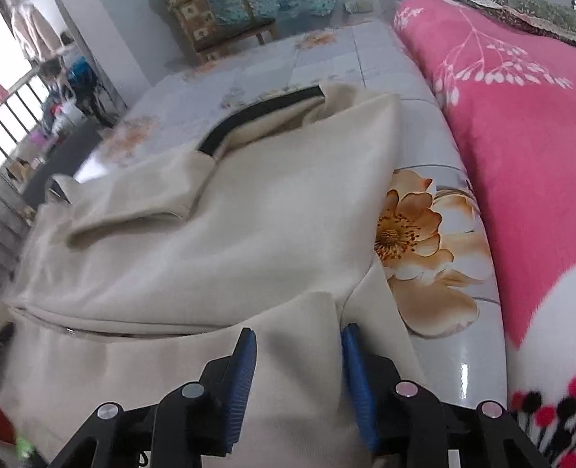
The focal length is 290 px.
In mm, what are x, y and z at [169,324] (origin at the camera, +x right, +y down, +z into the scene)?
(-71, 52, 158)

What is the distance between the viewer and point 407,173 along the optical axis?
0.584ft

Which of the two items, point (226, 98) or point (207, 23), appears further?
point (207, 23)

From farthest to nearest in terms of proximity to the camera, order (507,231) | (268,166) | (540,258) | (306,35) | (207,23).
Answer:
1. (207,23)
2. (306,35)
3. (268,166)
4. (507,231)
5. (540,258)

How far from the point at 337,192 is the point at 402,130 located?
0.280ft

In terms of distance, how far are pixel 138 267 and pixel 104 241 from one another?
0.270ft

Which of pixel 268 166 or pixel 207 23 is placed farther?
pixel 207 23

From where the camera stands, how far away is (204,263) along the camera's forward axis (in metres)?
0.169

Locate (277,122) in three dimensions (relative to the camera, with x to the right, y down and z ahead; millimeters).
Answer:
(-9, -96, 239)

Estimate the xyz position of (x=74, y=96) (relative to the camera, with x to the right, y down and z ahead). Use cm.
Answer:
(-146.1, -99.0, 144.9)

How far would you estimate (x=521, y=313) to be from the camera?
109 mm

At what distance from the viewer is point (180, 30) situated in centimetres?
157.6

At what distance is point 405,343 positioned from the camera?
4.40 inches

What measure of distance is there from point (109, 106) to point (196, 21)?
896mm

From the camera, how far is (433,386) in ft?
0.335

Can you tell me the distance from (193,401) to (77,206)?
304mm

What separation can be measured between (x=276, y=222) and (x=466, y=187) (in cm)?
12.5

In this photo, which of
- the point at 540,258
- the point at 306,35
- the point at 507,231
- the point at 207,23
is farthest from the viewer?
the point at 207,23

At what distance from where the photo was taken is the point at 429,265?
0.444ft

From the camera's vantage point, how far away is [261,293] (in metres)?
0.149

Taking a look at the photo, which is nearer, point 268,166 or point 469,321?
point 469,321

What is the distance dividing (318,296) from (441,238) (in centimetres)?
7.4

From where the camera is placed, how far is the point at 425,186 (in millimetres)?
167
